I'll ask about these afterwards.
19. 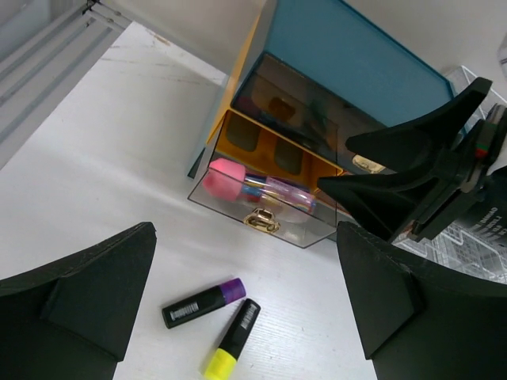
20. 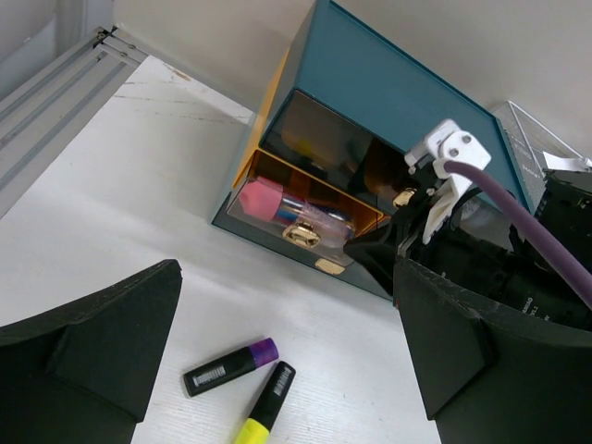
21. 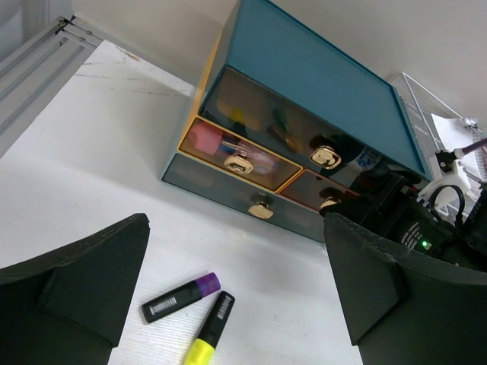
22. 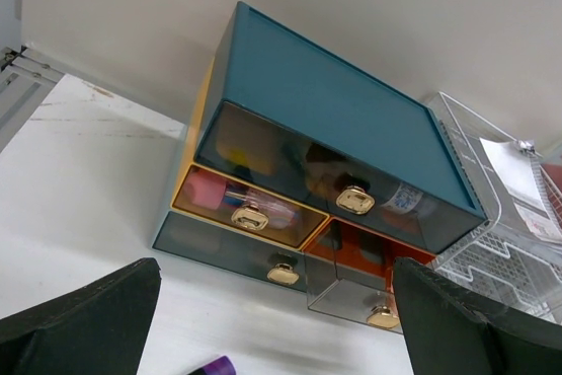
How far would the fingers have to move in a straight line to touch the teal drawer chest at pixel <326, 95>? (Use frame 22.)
34.3 cm
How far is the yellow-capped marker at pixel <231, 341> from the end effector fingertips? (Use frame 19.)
26.3 cm
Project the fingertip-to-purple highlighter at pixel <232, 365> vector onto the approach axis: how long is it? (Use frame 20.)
4.4 cm
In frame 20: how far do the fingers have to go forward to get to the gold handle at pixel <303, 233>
15.3 cm
